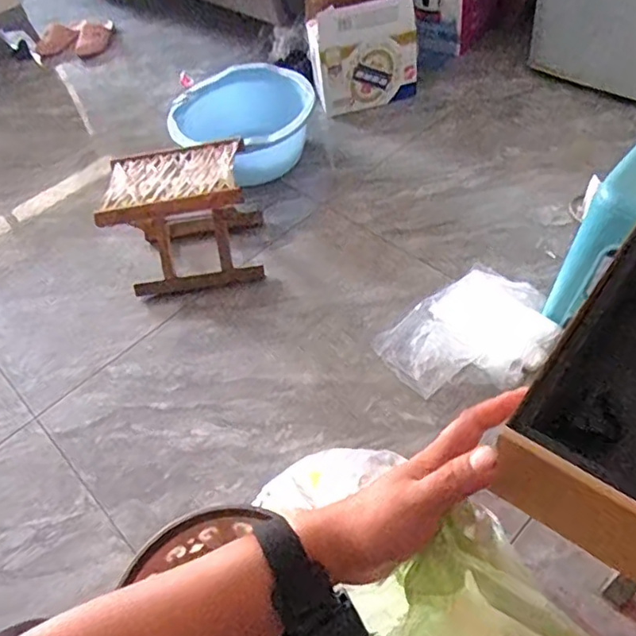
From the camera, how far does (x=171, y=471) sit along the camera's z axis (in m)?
1.02

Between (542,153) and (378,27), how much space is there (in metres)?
0.53

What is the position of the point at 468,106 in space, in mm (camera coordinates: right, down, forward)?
(411, -577, 1583)

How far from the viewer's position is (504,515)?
88.5 centimetres

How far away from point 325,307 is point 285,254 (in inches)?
7.80

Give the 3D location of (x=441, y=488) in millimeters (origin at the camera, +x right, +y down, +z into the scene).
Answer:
(70, 97, 329)

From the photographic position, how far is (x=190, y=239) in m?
1.33

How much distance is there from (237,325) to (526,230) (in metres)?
0.66

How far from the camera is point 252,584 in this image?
338 mm

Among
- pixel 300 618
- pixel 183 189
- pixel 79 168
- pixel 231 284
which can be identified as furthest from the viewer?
pixel 79 168

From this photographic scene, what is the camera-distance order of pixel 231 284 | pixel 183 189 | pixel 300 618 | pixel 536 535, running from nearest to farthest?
pixel 300 618
pixel 536 535
pixel 183 189
pixel 231 284

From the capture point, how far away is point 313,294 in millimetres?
1230

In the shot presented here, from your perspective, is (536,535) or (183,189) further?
(183,189)

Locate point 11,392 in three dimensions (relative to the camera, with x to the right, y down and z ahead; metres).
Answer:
(-0.600, 0.146, 1.138)

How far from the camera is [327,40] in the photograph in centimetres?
152.5

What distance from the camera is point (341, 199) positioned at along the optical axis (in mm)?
1416

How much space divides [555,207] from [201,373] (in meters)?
0.86

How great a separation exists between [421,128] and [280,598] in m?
1.44

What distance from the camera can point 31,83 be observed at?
1838 millimetres

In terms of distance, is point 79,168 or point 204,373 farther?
point 79,168

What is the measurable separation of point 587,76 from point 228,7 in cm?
107.7

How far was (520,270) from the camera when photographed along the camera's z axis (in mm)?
1185
